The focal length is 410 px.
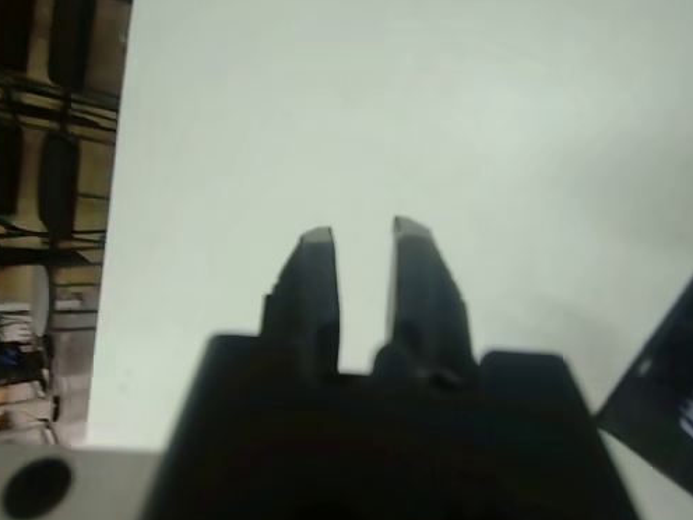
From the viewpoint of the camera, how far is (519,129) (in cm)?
15.7

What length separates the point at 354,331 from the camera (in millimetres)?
216

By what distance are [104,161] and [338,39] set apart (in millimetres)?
2281

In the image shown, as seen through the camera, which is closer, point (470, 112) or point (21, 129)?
point (470, 112)

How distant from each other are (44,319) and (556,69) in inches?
89.19

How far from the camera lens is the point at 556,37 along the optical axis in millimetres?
148

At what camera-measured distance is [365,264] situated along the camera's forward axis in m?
0.210

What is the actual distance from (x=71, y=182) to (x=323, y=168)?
2.129 metres

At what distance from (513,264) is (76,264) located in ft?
7.547

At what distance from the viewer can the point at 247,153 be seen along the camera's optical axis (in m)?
0.284

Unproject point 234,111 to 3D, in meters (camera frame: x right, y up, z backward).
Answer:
(-0.079, 0.105, -0.296)

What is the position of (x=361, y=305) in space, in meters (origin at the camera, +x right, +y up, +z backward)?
(0.008, -0.024, -0.213)

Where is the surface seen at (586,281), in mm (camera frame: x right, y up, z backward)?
(83, -8, -140)

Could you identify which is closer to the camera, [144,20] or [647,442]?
[647,442]

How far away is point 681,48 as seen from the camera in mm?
123

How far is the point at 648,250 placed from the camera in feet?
0.418

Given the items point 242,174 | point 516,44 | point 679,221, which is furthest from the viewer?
point 242,174

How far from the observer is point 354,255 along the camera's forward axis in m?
0.216

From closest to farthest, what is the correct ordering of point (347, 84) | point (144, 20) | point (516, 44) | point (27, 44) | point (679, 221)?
point (679, 221)
point (516, 44)
point (347, 84)
point (144, 20)
point (27, 44)

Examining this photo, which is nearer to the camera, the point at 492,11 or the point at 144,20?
the point at 492,11

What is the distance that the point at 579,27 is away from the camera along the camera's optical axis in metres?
0.143

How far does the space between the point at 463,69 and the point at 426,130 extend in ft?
0.093
